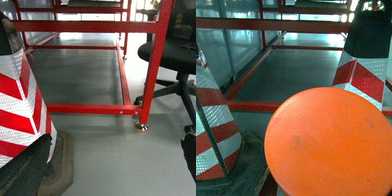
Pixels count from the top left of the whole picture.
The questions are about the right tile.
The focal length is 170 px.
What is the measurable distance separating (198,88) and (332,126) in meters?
0.51

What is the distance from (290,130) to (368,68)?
45.3cm

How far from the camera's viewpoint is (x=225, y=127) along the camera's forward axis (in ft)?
1.97

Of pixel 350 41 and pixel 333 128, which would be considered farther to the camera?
pixel 350 41

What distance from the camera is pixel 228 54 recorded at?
1.29 m

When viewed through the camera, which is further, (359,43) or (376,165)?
(359,43)

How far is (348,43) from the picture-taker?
474 mm

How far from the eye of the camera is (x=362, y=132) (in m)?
0.06

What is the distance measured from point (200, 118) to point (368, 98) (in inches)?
19.29

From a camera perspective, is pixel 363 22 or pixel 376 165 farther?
pixel 363 22

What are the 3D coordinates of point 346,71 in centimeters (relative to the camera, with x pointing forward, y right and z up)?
(47.9, 15.4, 7.8)

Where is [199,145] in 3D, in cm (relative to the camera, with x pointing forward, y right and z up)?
(52.3, -29.2, -14.7)

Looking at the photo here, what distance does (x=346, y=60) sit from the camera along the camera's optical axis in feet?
1.58

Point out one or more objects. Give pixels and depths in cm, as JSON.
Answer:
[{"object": "orange disc", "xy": [332, 143], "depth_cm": 6.0}]

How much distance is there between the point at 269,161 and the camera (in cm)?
6.0

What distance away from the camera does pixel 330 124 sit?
6.1cm

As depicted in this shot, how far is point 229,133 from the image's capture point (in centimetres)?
62.2

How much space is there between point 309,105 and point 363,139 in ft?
0.08
